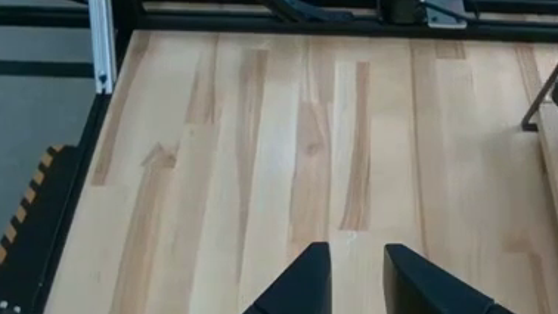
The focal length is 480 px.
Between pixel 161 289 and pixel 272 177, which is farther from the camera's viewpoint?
pixel 272 177

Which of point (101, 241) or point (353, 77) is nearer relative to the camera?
point (101, 241)

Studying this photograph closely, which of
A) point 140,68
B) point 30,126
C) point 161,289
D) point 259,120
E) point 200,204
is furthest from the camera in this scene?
point 30,126

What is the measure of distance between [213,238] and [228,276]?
0.05m

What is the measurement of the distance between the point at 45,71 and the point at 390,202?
1.69m

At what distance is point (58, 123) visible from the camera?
172.0 cm

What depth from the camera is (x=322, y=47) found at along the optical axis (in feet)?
2.10

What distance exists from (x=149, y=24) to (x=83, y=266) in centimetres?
33.7

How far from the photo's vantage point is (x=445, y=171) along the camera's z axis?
0.53m

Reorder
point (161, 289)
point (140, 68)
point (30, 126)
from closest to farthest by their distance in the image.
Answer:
point (161, 289) → point (140, 68) → point (30, 126)

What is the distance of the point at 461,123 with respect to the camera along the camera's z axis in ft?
1.85

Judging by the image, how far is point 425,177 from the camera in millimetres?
529

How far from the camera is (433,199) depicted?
51.4 cm

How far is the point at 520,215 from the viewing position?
495mm

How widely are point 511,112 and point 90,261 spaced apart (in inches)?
19.95

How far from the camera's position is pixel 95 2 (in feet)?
1.97

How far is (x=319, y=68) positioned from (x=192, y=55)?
0.17m

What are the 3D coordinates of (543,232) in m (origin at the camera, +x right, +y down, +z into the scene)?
(0.282, 0.080, 0.483)

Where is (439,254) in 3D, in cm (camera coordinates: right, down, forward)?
(16.6, 10.1, 48.0)

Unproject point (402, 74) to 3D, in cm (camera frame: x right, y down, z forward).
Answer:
(15.8, -10.5, 60.9)

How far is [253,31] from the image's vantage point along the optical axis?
66.2 centimetres

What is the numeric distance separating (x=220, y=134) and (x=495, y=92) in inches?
13.53
